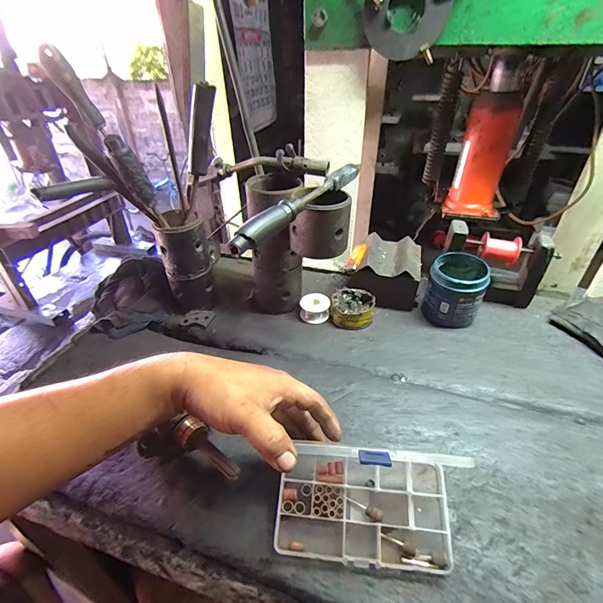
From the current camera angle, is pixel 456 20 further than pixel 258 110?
No

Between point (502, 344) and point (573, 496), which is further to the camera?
point (502, 344)

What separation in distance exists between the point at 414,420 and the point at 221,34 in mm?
662

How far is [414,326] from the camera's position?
62.0 centimetres

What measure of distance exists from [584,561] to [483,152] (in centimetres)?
74.2

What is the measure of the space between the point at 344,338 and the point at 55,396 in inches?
16.21

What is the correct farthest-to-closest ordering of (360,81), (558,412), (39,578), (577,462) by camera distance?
(360,81) → (39,578) → (558,412) → (577,462)

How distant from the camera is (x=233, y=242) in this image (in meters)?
0.379

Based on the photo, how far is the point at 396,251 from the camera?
2.189 ft

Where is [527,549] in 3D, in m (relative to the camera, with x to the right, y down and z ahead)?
(0.230, 0.251, 0.351)

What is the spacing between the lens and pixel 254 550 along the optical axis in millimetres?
351

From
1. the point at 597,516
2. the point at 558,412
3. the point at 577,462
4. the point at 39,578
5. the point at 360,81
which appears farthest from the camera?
the point at 360,81

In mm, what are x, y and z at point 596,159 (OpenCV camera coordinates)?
(743, -358, 869)

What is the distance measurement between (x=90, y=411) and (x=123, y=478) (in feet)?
0.598

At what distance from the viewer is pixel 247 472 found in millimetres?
420

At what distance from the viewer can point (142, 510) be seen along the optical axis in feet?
1.270

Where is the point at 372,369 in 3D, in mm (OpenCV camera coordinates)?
(111, 106, 539)

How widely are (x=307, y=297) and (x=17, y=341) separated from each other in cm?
231.0

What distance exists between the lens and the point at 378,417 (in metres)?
0.473

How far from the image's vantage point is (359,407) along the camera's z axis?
1.590 feet

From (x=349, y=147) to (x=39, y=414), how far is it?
72.2 centimetres

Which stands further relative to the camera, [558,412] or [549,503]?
[558,412]

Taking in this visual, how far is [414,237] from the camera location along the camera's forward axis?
1.158m
